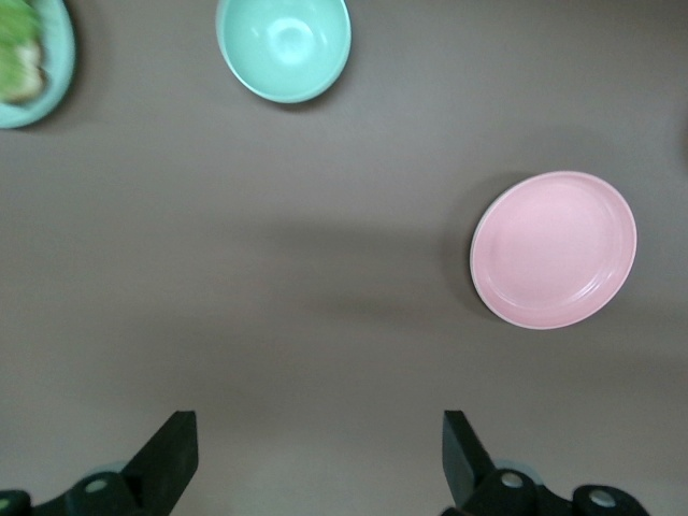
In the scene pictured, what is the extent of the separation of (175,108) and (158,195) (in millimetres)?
108

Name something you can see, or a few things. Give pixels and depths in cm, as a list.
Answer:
- pink plate [554, 249]: 52.1 cm

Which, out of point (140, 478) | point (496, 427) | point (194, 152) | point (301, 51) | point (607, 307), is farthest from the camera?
point (496, 427)

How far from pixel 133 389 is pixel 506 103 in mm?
622

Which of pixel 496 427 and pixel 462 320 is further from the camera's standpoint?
pixel 496 427

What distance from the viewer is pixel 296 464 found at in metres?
0.62

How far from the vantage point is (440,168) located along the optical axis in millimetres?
505

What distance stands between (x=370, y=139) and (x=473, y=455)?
43.1 centimetres

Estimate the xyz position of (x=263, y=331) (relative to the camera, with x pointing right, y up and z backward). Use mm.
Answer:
(-113, -93, -563)

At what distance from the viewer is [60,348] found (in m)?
0.57

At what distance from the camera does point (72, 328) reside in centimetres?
56.7

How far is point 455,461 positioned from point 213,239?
1.507 feet

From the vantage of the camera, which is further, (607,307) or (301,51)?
(607,307)

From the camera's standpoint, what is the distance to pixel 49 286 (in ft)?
1.81

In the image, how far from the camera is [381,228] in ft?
1.72

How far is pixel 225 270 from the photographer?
542mm

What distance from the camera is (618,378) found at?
0.57 meters

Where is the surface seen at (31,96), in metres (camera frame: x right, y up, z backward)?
(-0.363, 0.191, -0.475)
